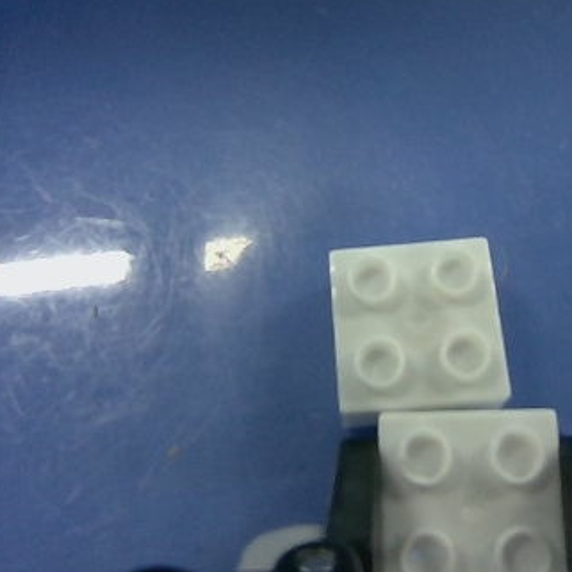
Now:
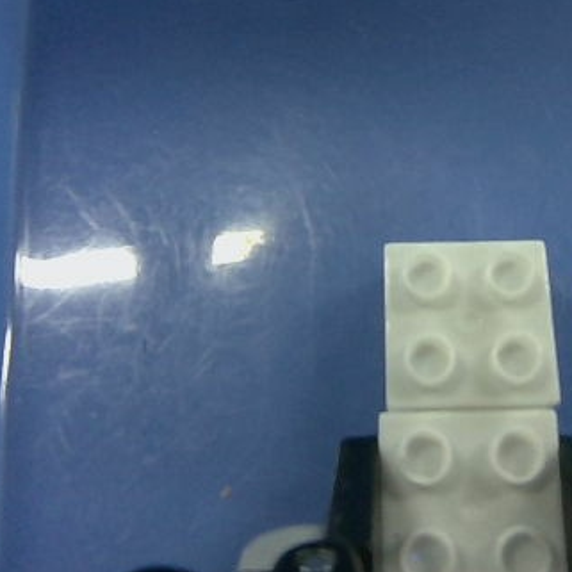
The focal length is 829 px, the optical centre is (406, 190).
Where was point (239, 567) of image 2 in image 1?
on the gripper
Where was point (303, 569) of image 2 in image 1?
on the gripper
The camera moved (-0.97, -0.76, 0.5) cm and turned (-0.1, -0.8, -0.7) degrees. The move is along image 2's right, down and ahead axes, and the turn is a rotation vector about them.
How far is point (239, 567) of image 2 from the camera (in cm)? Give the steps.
Match in image 1: it moves with the camera, so can't triangulate
Estimated depth ≈ 15.4 cm
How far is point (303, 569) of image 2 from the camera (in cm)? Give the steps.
Match in image 1: it moves with the camera, so can't triangulate
Estimated depth ≈ 11.1 cm
